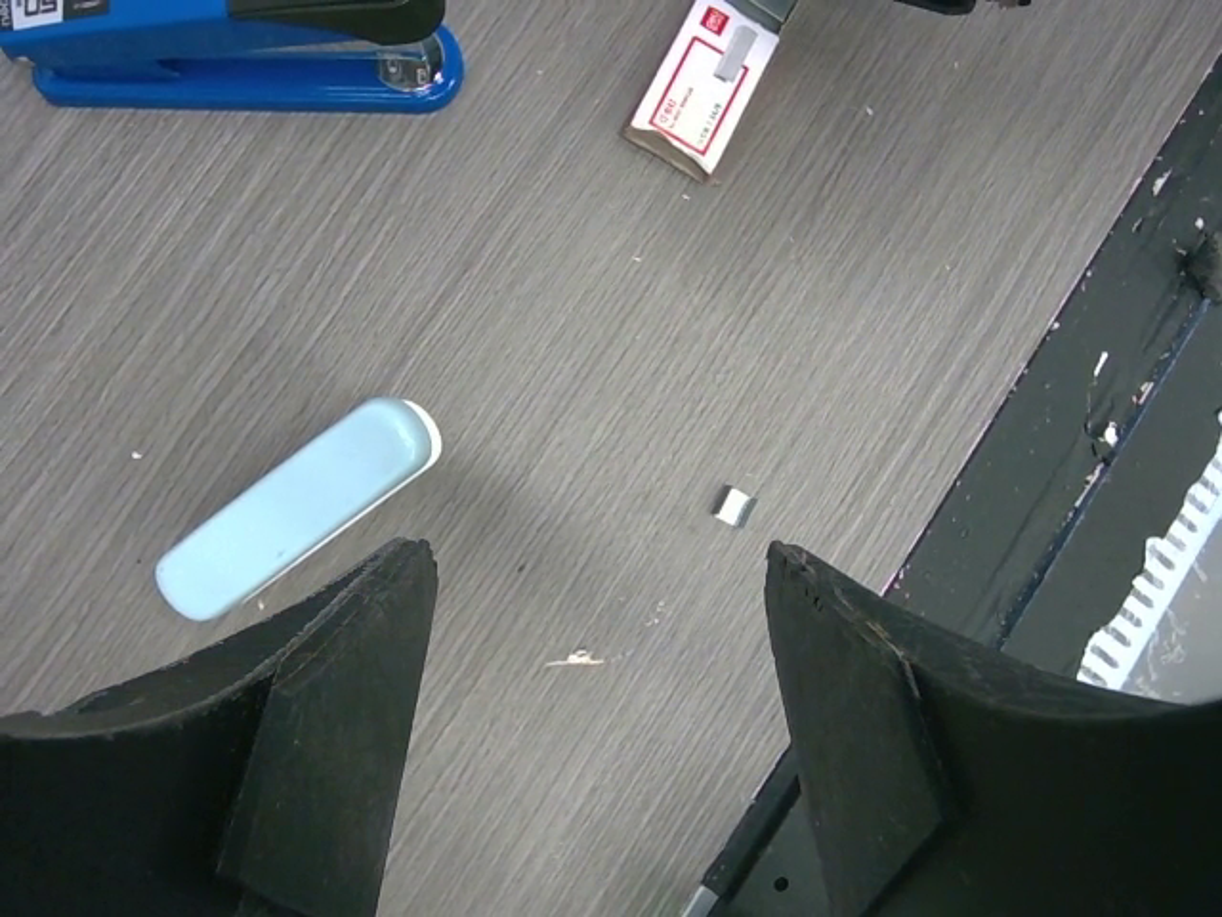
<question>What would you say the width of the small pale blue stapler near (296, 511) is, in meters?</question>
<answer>0.029 meters</answer>
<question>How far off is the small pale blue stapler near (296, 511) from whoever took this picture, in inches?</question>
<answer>9.6 inches</answer>
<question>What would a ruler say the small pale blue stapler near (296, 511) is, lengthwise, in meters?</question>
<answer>0.106 meters</answer>
